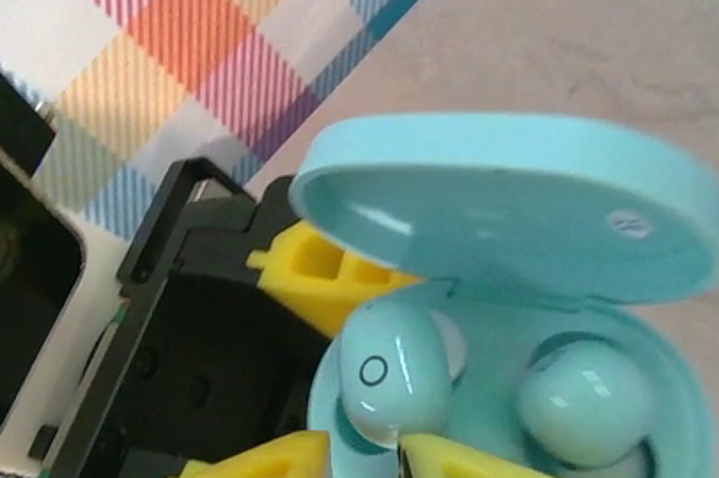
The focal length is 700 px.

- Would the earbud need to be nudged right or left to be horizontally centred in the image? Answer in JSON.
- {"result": "left"}
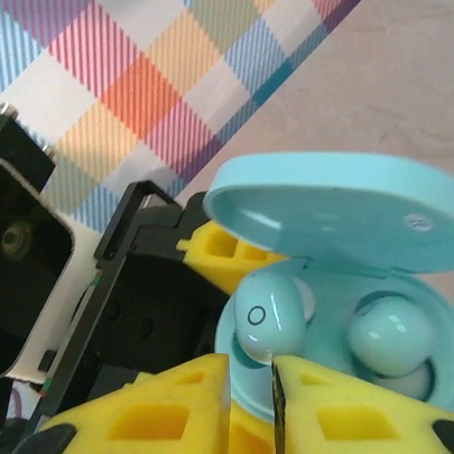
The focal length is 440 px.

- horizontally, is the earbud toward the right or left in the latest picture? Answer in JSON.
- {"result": "right"}
